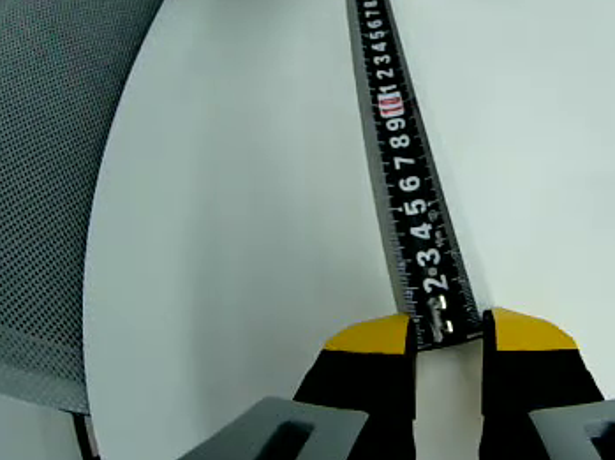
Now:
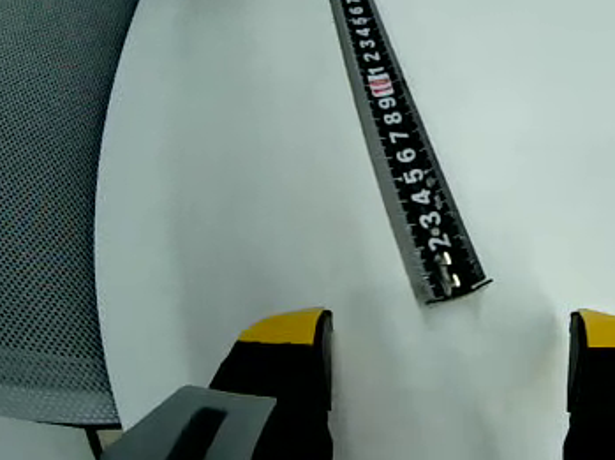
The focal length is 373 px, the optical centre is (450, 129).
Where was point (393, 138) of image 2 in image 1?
[398, 163]
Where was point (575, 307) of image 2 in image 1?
hidden
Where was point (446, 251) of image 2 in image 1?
[442, 294]
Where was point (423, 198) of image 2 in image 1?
[423, 232]
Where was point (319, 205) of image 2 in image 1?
[315, 228]
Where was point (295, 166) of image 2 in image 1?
[294, 184]
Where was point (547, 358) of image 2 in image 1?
hidden
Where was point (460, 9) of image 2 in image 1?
[486, 34]
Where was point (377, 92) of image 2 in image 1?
[386, 112]
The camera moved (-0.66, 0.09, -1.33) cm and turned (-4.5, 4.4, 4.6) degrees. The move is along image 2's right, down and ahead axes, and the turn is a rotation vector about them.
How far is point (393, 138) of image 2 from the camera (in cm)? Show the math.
In image 1: (398, 163)
Lens distortion: small
Corrected for the turn = (398, 163) rotated by (4.5, -4.4, -4.6) degrees = (371, 139)
Disparity in x = 371 − 393 = -22 px
Pixels from centre = 371 − 450 = -79 px
Depth = (focal length × move right − pixels from centre × move ahead) ÷ disparity = (373 × (-0.66) − (-79) × (-1.33)) ÷ (-22) = (-246.18 − 105.07) ÷ (-22) = -351.25 ÷ (-22) = 16.0 cm
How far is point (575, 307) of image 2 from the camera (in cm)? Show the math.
In image 1: hidden, so can't triangulate
Estimated depth ≈ 13.8 cm
